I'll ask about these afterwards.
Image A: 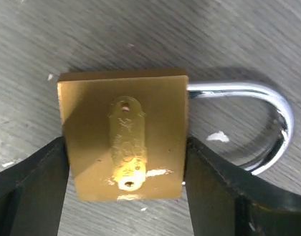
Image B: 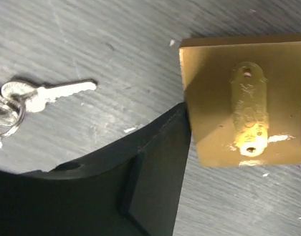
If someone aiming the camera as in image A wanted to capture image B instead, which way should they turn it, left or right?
left
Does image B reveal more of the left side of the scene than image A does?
yes
